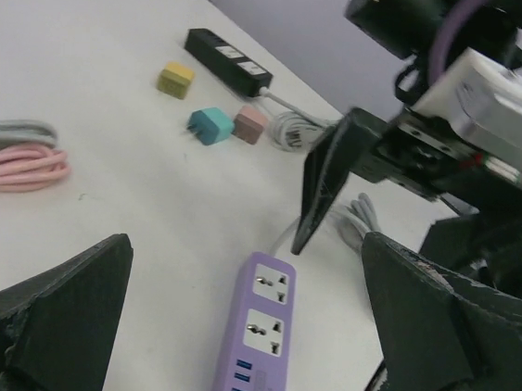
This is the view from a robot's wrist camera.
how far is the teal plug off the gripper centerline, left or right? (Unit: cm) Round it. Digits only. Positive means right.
-5

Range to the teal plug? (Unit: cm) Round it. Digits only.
50

